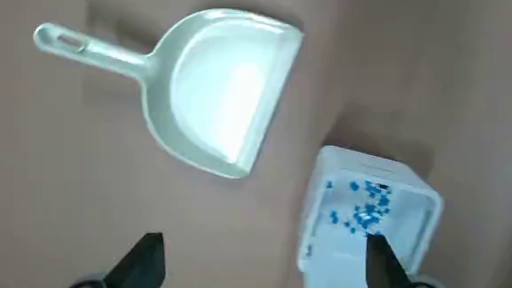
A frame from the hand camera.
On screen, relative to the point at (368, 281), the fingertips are higher.
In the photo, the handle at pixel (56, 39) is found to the left of the gripper.
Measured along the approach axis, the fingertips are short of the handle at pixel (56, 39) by 27 centimetres.
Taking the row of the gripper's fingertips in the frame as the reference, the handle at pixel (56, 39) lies above it.
